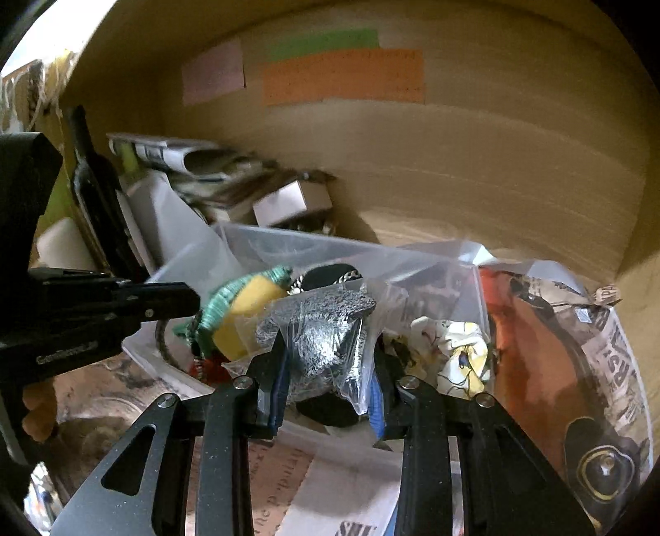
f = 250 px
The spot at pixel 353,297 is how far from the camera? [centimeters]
approx. 11.1 cm

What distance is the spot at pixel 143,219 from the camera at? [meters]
approx. 0.256 m

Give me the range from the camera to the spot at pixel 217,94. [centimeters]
approx. 29.5 cm

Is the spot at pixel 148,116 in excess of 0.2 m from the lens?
yes

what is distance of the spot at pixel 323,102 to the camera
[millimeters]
approx. 255 mm

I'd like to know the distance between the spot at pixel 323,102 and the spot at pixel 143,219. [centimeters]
approx. 26.3 cm

